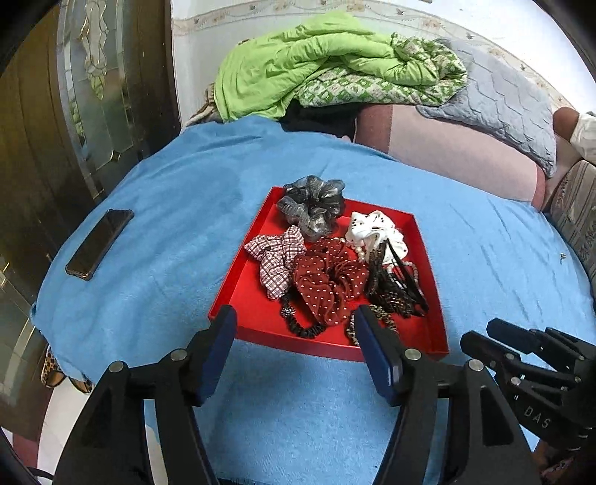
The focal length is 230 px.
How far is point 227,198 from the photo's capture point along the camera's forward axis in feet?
1.240

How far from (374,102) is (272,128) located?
1.037 ft

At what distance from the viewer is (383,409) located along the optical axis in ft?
0.543

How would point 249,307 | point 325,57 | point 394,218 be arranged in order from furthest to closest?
1. point 325,57
2. point 394,218
3. point 249,307

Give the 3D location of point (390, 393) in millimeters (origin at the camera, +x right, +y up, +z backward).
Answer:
(32, -49, -63)

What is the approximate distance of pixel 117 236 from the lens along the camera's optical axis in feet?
0.979

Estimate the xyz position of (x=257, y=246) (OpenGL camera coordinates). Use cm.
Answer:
(-4.3, 0.4, -25.3)

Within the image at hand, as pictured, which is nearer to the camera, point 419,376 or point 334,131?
point 419,376

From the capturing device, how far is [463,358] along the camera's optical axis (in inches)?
7.60

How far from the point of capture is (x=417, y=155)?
577 mm

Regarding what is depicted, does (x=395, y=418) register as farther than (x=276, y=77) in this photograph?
No

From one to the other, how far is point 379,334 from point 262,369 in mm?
146

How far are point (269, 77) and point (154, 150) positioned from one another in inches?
25.31

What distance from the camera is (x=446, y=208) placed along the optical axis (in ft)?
1.385

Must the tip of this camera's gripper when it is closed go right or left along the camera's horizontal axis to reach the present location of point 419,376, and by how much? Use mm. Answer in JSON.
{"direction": "right", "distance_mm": 41}

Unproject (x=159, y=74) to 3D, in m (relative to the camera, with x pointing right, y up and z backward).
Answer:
(-0.618, 0.789, -0.667)

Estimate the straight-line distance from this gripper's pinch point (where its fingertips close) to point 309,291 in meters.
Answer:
0.079

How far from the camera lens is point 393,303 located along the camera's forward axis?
219mm

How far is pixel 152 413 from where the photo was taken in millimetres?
145

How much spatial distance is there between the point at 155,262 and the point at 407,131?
0.692m

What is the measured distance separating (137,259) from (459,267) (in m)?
0.491

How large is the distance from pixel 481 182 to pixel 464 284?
51.5 centimetres

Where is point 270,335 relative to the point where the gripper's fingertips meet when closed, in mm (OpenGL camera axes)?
(-22, -39, -57)

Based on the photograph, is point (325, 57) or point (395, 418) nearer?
point (395, 418)

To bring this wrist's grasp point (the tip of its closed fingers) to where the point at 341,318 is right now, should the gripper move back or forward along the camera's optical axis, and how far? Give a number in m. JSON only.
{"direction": "forward", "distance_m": 0.069}

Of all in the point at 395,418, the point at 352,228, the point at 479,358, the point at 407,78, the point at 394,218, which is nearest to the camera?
the point at 479,358

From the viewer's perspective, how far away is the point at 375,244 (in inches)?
10.62
